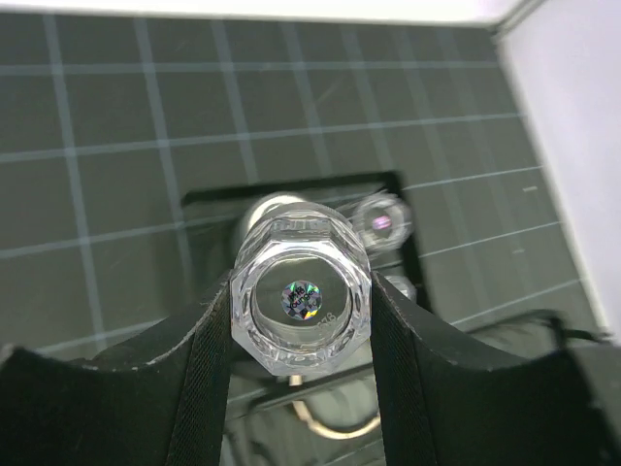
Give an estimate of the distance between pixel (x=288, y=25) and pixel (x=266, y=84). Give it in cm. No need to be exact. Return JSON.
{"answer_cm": 12}
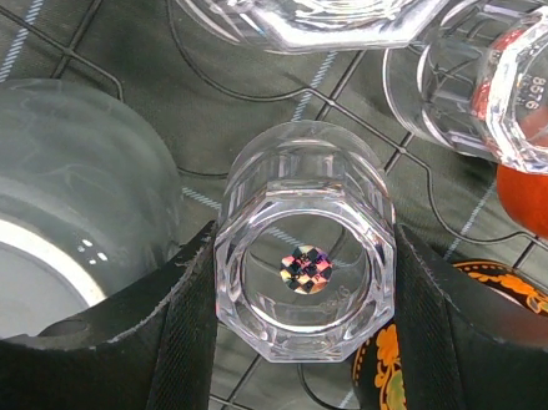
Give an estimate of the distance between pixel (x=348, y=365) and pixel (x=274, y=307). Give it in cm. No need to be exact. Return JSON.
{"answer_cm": 15}
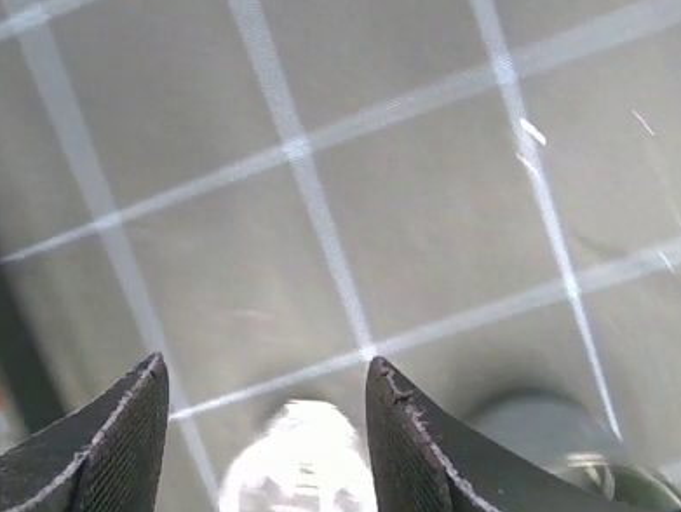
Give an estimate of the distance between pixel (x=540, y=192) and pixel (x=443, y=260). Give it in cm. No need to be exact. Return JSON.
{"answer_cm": 6}
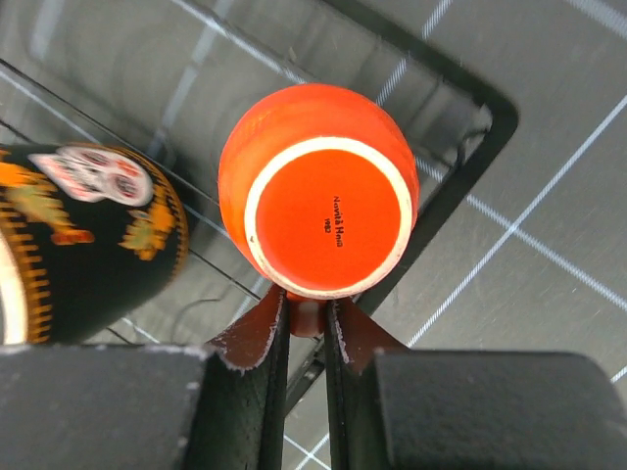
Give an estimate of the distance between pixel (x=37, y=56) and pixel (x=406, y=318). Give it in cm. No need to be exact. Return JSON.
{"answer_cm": 30}
